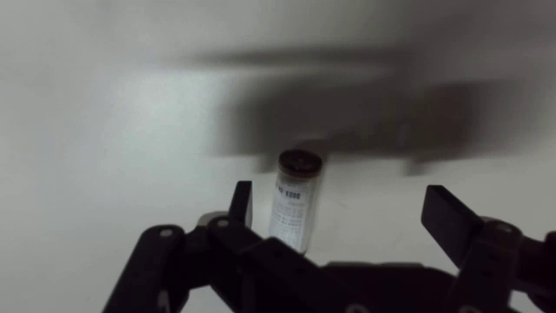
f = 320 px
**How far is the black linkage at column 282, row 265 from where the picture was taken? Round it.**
Estimated at 3 inches.

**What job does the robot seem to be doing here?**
Probably picking up a small container

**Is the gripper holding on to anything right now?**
No, its jaws are open and it doesn't appear to be gripping anything.

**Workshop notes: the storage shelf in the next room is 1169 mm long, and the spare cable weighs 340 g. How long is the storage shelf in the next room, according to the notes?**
1169 mm

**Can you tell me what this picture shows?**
A small dark-capped vial with a printed label sits on a pale surface between the open black jaws of a gripper, with blurry shadows behind it.

